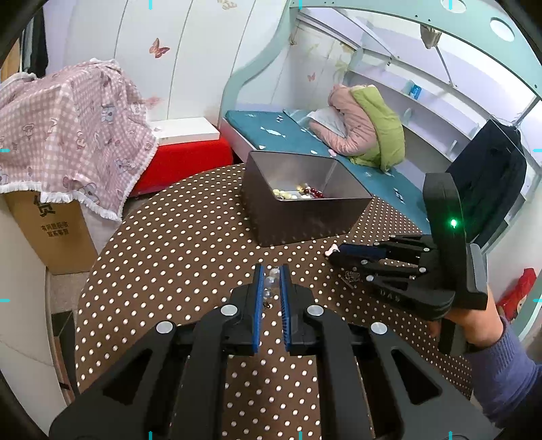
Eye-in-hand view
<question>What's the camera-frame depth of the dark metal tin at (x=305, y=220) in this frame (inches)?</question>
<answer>roughly 8.6 inches</answer>
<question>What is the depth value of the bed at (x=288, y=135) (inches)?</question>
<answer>roughly 50.0 inches</answer>
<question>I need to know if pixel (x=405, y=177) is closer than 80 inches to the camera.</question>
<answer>yep</answer>
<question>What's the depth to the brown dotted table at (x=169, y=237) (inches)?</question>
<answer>roughly 8.0 inches</answer>
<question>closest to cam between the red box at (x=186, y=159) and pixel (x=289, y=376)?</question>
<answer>pixel (x=289, y=376)</answer>
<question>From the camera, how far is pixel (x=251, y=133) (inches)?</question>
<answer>roughly 45.4 inches</answer>
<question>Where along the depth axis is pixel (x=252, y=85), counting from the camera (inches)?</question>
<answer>roughly 50.6 inches</answer>
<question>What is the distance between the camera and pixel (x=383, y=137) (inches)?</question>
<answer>roughly 44.6 inches</answer>
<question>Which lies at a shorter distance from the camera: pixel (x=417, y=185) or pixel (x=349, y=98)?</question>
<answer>pixel (x=349, y=98)</answer>
